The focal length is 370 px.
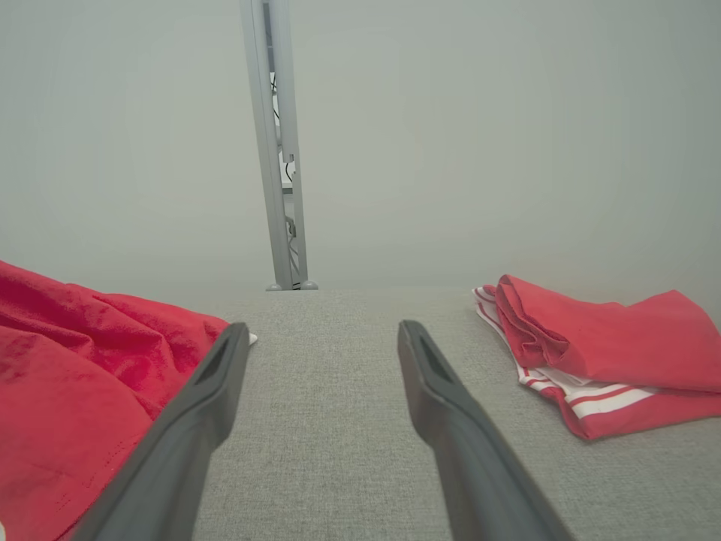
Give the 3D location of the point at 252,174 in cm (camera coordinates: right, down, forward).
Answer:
(-20.7, -18.2, 70.4)

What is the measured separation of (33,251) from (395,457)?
91.0 centimetres

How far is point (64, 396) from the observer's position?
0.656 ft

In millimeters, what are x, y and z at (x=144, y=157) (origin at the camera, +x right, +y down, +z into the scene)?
(-410, -216, 678)

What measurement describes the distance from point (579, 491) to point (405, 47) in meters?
0.655

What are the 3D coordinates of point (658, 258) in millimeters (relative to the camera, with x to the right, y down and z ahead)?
(589, -21, 799)

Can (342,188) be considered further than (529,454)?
Yes

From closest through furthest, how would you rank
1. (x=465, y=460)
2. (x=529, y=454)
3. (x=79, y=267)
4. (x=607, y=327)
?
(x=465, y=460) → (x=529, y=454) → (x=607, y=327) → (x=79, y=267)

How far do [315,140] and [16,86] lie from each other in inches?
21.76

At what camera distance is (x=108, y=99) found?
0.637 metres

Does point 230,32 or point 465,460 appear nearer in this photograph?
point 465,460

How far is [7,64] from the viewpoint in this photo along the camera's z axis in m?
0.601

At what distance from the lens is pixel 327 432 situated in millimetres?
239

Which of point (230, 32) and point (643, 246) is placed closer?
point (230, 32)

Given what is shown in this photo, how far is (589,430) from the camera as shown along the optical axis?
0.236 m

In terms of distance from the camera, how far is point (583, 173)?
73.0 cm

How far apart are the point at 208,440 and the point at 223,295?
0.406m

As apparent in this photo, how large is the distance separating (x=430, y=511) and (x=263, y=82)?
677mm

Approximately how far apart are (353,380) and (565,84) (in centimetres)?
64.9

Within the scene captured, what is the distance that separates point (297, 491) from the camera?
19.9 cm

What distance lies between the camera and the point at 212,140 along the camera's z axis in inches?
26.65

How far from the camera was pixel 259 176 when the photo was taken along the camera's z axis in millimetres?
706

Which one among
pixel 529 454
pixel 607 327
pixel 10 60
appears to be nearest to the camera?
pixel 529 454
